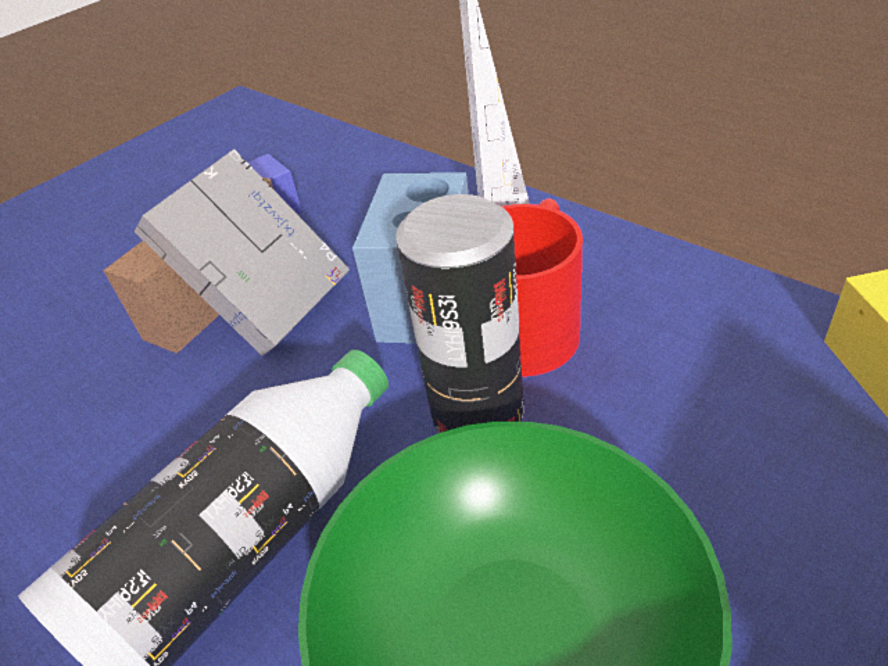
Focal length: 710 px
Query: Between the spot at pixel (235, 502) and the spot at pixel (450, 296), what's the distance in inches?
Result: 5.2 in
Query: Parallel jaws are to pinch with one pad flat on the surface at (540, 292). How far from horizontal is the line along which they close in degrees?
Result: 0°
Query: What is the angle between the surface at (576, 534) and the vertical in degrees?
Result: 54°
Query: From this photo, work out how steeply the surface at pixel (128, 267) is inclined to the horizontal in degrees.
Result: 0°
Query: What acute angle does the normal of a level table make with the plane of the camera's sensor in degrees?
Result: 43°
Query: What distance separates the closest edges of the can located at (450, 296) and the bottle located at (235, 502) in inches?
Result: 0.8 in
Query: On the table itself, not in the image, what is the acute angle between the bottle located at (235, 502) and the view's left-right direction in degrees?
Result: 53°
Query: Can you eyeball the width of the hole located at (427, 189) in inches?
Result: 1.1 in
